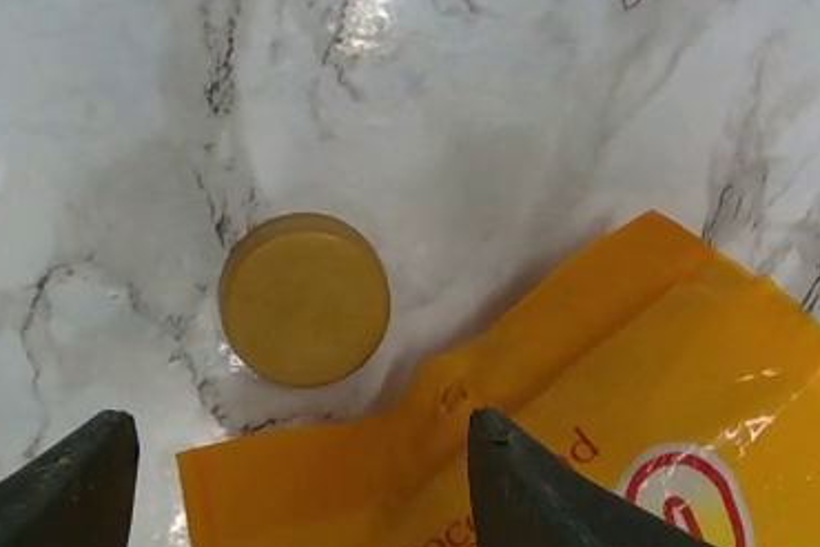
For someone looking through this camera's viewfinder, is the yellow snack packet at (617, 448) on their right or left?
Answer: right
Is the list [the golden-orange cap at (302, 302), the yellow snack packet at (617, 448)] already sorted by image x from smallest to largest, with x growing rightward?
Answer: yes
